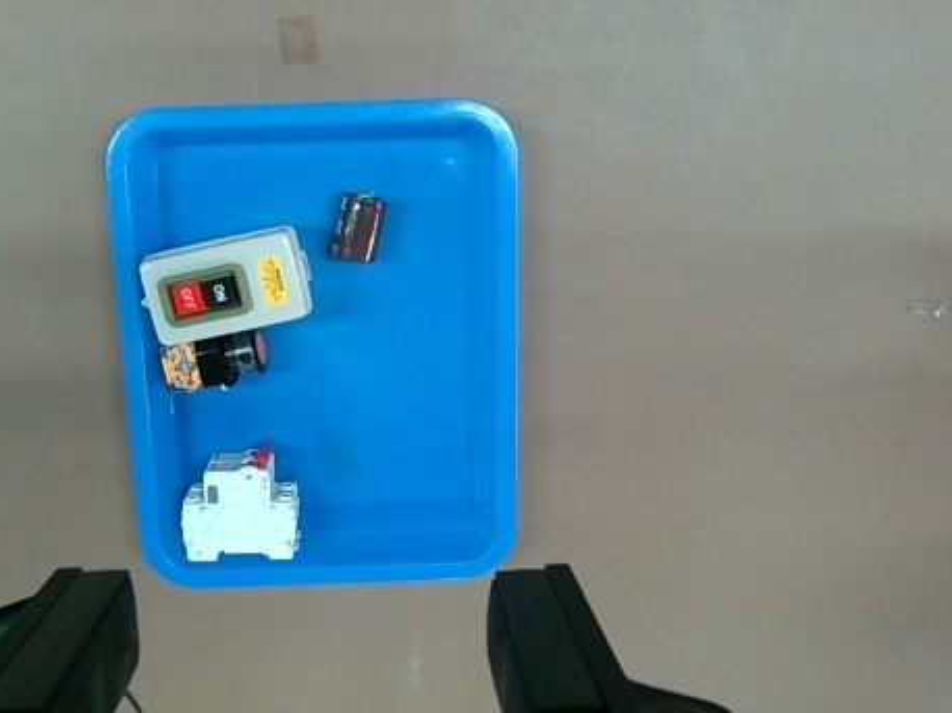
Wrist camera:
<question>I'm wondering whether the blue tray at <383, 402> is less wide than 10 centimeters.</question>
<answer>No</answer>
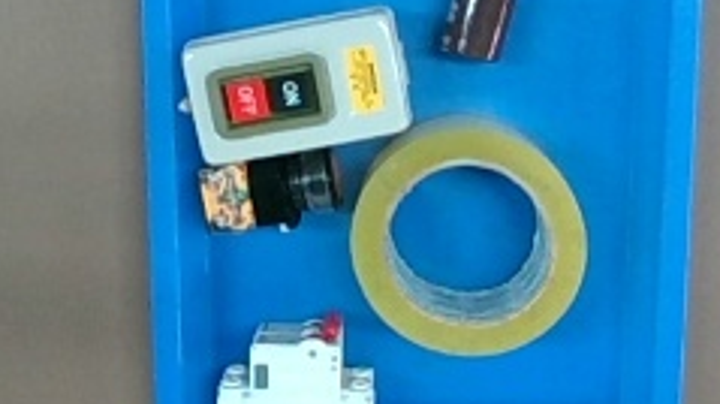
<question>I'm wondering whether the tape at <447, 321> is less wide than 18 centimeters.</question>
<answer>Yes</answer>
